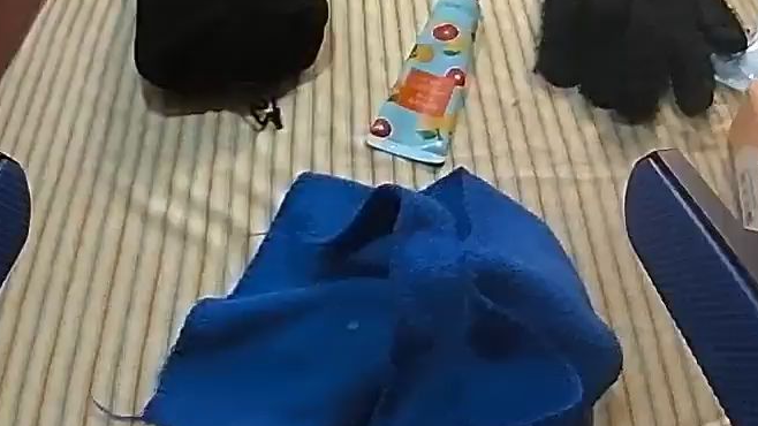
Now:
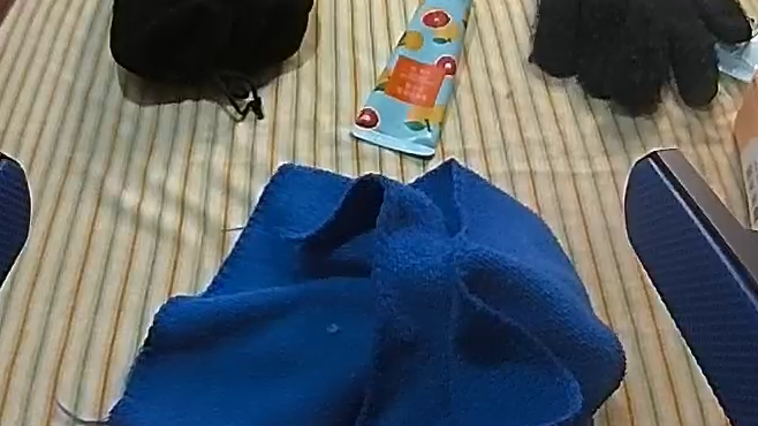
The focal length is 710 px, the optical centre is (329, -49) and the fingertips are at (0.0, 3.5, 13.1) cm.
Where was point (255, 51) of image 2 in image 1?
[272, 62]
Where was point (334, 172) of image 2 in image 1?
[351, 179]
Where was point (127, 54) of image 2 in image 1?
[149, 66]
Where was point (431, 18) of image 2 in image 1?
[440, 31]
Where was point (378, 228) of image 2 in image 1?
[395, 233]
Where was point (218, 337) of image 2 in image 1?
[244, 336]
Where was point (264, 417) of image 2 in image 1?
[288, 410]
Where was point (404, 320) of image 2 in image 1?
[419, 318]
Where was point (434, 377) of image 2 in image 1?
[447, 371]
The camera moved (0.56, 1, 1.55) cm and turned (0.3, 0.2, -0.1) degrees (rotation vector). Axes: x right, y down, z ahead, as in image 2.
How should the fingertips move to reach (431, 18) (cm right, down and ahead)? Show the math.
In image 1: (440, 31)
Lens distortion: small
With the camera's turn undone = (440, 31) rotated by (-0.3, -0.2, 0.1) degrees = (437, 35)
Disparity in y = 35 - 18 = 17 px
Pixels from centre = 35 - (-49) = 84 px
Depth = (focal length * move down - pixels from centre * move ahead) / disparity = (710 * 1 - 84 * 1.55) / 17 = (710 - 130.2) / 17 = 579.8 / 17 = 34.1 cm
Right of the camera = (x - centre x) * depth / focal length = (431 - 329) * 34.1 / 710 = 4.9 cm
Down from the camera = (y - centre y) * depth / focal length = (18 - (-49)) * 34.1 / 710 = 3.2 cm
From the fingertips = (right, down, depth) - fingertips = (4.9, 3.2, 34.1) - (0.0, 3.5, 13.1) = (4.9, -0.3, 21.0) cm
Would closing now pinch that exact spot? no
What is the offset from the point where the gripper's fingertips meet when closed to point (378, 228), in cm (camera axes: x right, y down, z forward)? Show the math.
In image 1: (395, 233)
Lens distortion: large, but it has little effect on this depth
With the camera's turn undone = (395, 233) rotated by (-0.3, -0.2, 0.1) degrees = (392, 237)
Disparity in x = 392 - 378 = 14 px
Pixels from centre = 392 - 329 = 63 px
Depth = (focal length * move right - pixels from centre * move ahead) / disparity = (710 * 0.56 - 63 * 1.55) / 14 = (397.6 - 97.65) / 14 = 299.95 / 14 = 21.4 cm
Right of the camera: about 1.6 cm
Down from the camera: about 8.8 cm
From the fingertips = (right, down, depth) - fingertips = (1.6, 8.8, 21.4) - (0.0, 3.5, 13.1) = (1.6, 5.3, 8.3) cm
Would closing now pinch that exact spot? no
